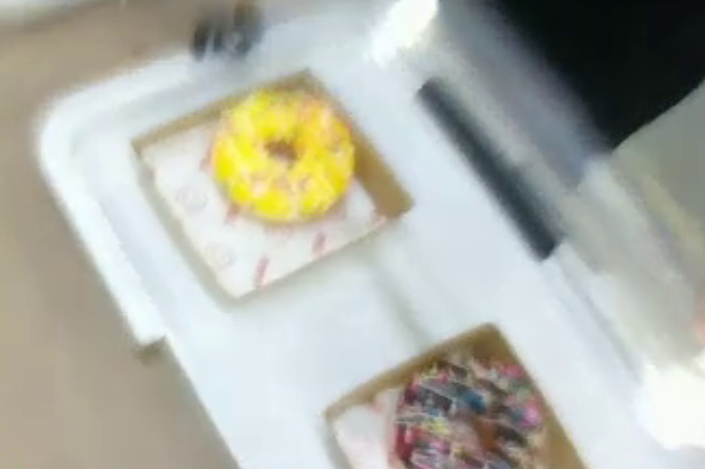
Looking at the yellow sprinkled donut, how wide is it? Maybe 93 mm.
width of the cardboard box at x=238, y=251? I'd put it at 144 mm.
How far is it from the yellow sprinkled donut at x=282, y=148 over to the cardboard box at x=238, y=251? They're about 75 mm apart.
